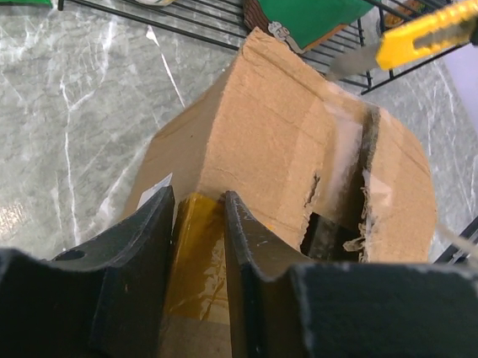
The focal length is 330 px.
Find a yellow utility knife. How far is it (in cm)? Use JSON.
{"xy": [423, 37], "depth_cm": 16.5}
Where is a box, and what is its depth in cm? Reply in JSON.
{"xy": [275, 135], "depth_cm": 16.7}
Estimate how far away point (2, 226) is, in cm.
25.2
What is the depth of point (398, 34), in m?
0.167
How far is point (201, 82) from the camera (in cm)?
36.8
